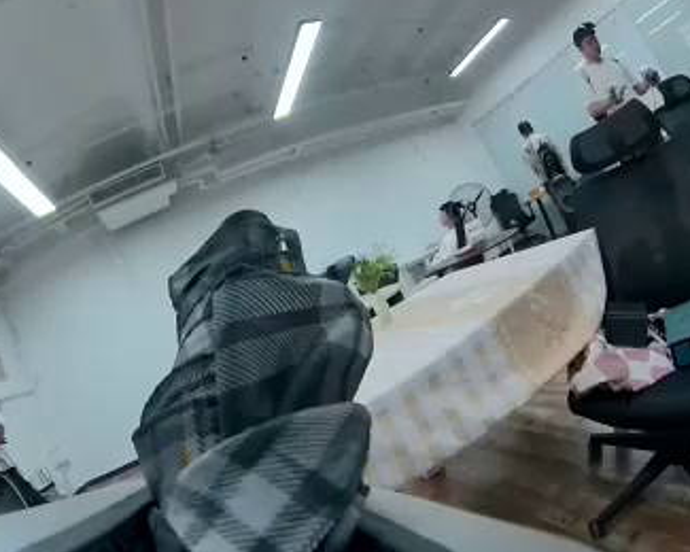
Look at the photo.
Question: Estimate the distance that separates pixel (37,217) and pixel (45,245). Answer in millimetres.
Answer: The estimated distance from pixel (45,245) to pixel (37,217) is 574 millimetres.

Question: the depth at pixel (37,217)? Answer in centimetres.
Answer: From the lens, pixel (37,217) is about 186 centimetres away.

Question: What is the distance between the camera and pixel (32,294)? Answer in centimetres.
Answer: The camera is separated from pixel (32,294) by 212 centimetres.

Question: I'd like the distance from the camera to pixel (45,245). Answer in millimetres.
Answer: From the viewpoint of this photo, pixel (45,245) is 2251 millimetres away.

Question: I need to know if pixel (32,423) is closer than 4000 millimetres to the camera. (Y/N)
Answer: Y

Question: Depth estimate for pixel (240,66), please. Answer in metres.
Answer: The distance between the lens and pixel (240,66) is 2.48 metres.

